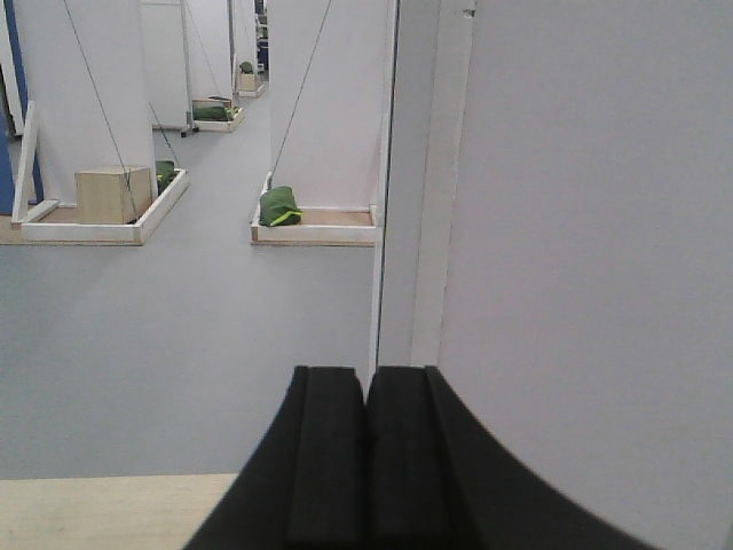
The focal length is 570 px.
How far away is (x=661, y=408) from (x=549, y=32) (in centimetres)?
40.1

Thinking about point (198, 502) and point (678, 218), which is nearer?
point (678, 218)

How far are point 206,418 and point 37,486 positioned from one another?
0.436 m

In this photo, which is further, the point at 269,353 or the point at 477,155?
the point at 269,353

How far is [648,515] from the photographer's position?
0.646 meters

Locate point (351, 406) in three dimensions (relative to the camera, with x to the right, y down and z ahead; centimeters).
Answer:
(-0.2, 2.6, 9.7)

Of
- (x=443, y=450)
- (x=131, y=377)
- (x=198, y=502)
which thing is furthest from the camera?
(x=131, y=377)

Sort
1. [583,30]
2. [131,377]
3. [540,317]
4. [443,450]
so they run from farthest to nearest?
[131,377], [540,317], [583,30], [443,450]

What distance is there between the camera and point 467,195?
0.506 metres

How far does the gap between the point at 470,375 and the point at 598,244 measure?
0.589 ft

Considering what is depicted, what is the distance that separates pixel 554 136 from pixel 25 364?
186.4 cm

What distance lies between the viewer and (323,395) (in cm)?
10.0

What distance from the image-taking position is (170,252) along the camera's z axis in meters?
2.781

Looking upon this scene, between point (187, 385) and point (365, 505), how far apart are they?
1.807 m

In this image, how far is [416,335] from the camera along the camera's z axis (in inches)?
21.76

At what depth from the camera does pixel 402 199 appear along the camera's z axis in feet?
1.621

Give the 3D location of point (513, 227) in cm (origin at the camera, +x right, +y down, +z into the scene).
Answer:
(13.7, -2.6, 52.0)

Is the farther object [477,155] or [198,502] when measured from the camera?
[198,502]

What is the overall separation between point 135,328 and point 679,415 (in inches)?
73.86

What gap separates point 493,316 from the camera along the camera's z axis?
1.823 ft

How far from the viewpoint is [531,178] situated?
0.508 metres

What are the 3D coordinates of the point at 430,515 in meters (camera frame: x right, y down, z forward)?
(0.009, 0.035, 0.076)

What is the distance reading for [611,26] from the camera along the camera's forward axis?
44.7 centimetres
